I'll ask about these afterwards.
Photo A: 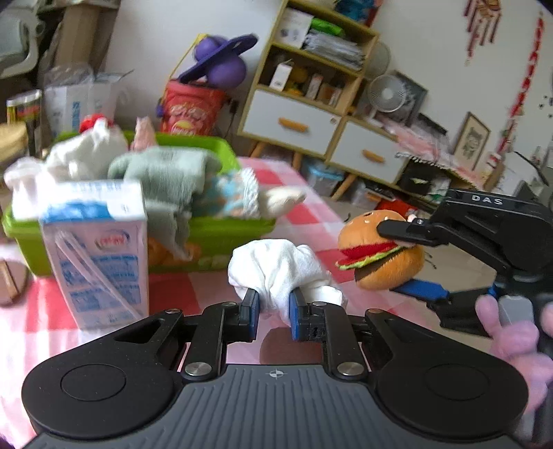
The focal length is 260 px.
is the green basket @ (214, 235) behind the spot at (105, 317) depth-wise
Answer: yes
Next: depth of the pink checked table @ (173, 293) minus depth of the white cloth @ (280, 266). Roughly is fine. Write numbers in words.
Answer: seven centimetres
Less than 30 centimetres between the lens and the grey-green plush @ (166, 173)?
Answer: yes
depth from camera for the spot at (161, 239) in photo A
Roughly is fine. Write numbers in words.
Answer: sixteen centimetres
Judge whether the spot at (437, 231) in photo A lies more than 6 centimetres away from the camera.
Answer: yes
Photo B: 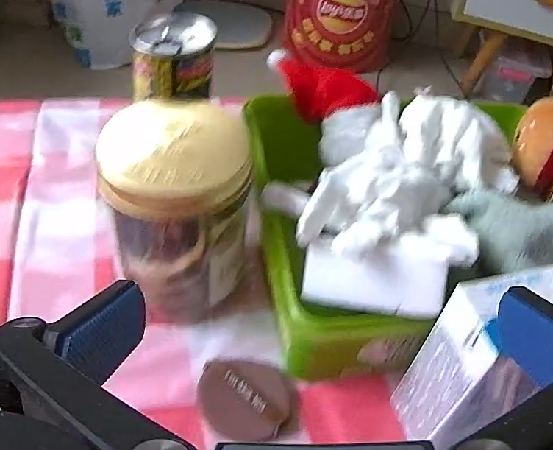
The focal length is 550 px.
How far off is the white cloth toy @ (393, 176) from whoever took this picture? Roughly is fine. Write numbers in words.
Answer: twenty-nine centimetres
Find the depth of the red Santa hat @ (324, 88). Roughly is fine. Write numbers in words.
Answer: thirty-eight centimetres
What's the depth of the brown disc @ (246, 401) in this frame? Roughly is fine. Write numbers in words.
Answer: twenty-nine centimetres
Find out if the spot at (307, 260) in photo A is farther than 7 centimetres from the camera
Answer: yes
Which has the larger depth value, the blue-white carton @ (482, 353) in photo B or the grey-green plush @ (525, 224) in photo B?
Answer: the grey-green plush
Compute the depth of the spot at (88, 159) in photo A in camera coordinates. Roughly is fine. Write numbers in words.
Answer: seventeen centimetres
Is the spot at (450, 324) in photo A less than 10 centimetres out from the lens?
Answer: no
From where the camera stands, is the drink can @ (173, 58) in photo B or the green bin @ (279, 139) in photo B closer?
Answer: the drink can
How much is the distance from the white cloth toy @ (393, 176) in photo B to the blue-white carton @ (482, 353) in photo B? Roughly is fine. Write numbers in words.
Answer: eleven centimetres
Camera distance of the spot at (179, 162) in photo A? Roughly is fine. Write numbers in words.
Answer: twenty centimetres
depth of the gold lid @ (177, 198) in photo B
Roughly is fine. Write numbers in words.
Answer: twenty-five centimetres
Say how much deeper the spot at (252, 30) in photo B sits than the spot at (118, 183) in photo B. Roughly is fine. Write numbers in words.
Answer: ninety-seven centimetres
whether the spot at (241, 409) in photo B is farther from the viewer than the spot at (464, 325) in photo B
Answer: yes
